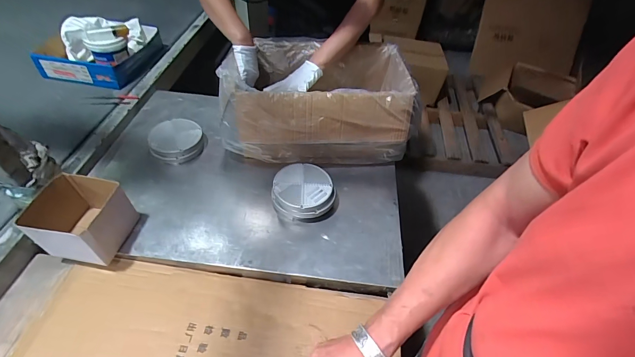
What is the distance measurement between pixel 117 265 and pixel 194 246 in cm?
16.3

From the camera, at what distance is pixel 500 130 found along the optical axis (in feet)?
6.012

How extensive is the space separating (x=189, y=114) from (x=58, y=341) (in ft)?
2.000

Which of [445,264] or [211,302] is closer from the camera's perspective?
[445,264]

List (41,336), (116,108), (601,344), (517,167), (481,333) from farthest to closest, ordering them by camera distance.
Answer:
1. (116,108)
2. (41,336)
3. (517,167)
4. (481,333)
5. (601,344)

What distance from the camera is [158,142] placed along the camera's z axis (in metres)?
0.815

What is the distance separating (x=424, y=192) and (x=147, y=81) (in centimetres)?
128.1

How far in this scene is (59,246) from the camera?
1.996ft

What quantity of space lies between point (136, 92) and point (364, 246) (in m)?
0.792

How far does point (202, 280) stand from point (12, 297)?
0.353 metres

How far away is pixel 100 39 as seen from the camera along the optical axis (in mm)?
907

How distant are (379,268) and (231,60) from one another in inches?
23.54

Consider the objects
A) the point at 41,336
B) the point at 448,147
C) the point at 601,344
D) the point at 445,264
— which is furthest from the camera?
the point at 448,147

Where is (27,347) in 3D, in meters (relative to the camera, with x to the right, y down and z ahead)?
(-0.503, 0.293, 0.556)

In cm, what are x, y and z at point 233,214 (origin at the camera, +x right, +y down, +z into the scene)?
(-19.6, 8.5, 75.1)

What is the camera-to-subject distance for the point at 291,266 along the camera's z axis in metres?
0.674

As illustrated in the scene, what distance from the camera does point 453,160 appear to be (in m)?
1.700

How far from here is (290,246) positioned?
27.99 inches

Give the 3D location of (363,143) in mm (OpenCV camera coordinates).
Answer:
(116, -88, 812)

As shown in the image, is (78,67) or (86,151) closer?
(86,151)

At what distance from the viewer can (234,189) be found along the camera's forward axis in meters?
0.801

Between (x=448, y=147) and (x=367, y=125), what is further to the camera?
(x=448, y=147)

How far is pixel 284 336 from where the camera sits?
60.2cm
